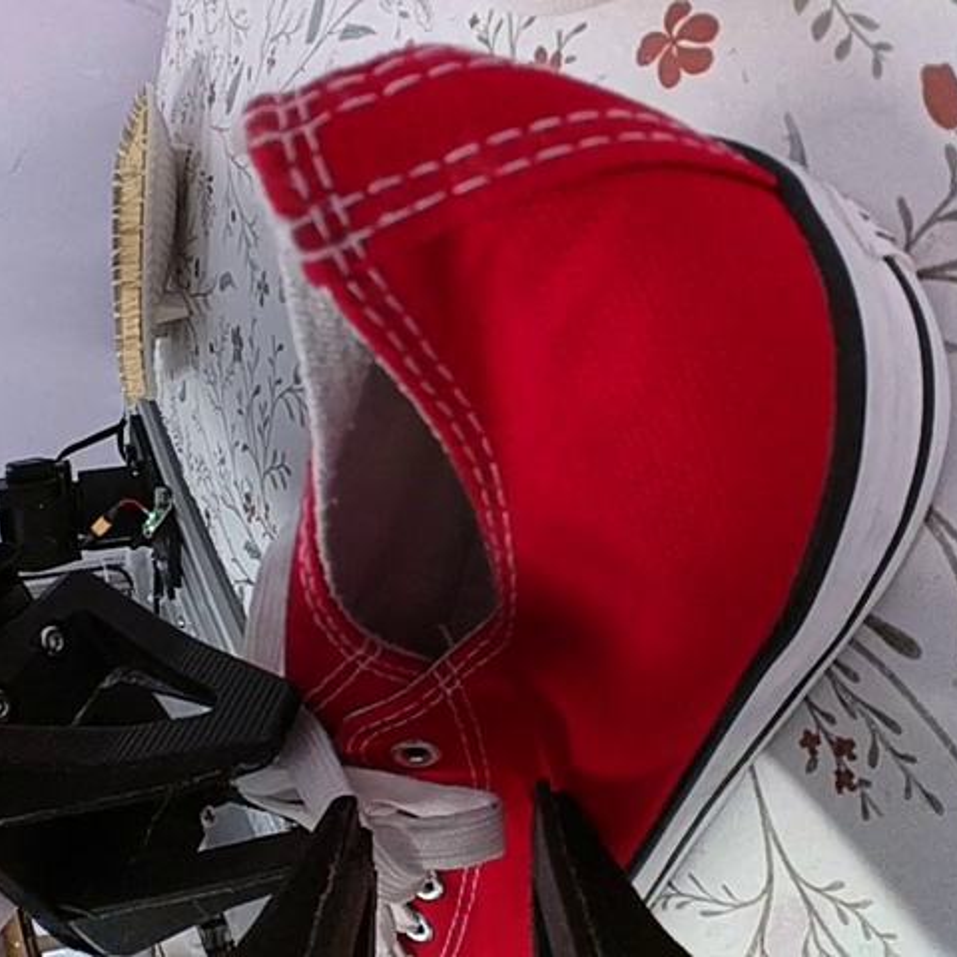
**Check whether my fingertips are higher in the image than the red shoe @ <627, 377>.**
No.

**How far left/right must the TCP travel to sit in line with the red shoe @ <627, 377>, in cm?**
It's 1.5cm to the right.

